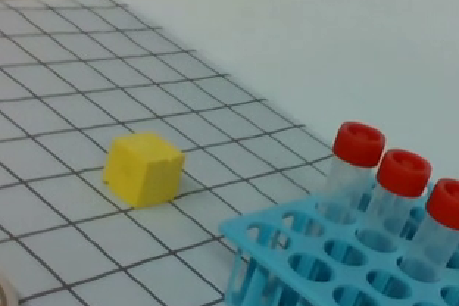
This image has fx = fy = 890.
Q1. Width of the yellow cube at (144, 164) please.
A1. 46 millimeters

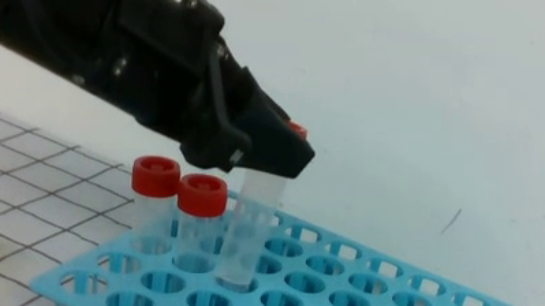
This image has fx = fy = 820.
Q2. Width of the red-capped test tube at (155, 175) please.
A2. 26 millimeters

